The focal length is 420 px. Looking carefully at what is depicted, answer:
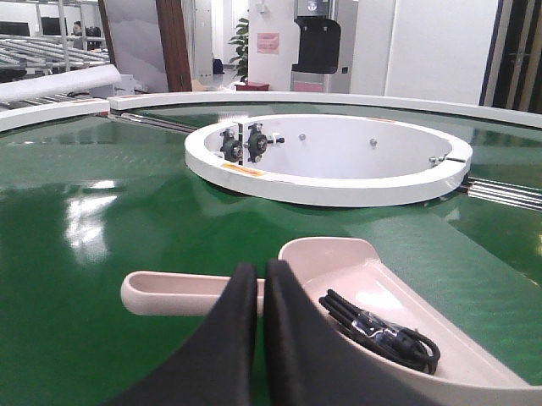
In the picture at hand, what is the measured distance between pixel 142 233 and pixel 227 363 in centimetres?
50.6

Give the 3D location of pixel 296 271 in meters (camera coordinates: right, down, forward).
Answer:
(0.039, 0.091, 0.441)

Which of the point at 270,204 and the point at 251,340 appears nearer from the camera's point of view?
the point at 251,340

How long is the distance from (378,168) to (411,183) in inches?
18.70

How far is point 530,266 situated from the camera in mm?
487

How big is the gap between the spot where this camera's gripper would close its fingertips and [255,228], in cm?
45.3

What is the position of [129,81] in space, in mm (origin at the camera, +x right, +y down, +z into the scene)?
(-588, -473, 1913)

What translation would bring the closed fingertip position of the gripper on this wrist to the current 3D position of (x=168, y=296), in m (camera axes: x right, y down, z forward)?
(-0.062, 0.046, 0.167)

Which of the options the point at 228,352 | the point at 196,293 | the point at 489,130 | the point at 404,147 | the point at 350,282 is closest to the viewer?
the point at 228,352

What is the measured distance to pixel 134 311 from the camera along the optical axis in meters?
0.28

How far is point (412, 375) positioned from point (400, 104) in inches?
57.98

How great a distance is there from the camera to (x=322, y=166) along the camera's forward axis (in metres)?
1.17

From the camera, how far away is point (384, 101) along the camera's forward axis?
1.66 m

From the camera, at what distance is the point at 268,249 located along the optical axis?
0.52m

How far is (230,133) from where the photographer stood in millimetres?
1014

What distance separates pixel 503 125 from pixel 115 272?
128.7cm

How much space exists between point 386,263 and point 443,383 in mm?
211

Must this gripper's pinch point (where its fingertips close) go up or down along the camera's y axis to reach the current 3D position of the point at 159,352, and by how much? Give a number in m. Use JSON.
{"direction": "down", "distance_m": 0.106}

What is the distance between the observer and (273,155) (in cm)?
114.5

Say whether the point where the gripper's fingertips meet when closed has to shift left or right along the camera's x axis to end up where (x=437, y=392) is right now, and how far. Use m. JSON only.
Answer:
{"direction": "right", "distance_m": 0.121}

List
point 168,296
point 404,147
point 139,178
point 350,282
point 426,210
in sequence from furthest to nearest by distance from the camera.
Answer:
point 404,147 → point 139,178 → point 426,210 → point 350,282 → point 168,296

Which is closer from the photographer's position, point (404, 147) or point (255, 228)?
point (255, 228)

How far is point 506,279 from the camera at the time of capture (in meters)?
0.46

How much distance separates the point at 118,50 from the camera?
2.16 m

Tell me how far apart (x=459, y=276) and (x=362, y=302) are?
129mm

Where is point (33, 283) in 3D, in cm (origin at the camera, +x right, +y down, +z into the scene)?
(-23.0, 10.1, 43.2)

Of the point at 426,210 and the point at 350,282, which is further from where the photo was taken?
the point at 426,210
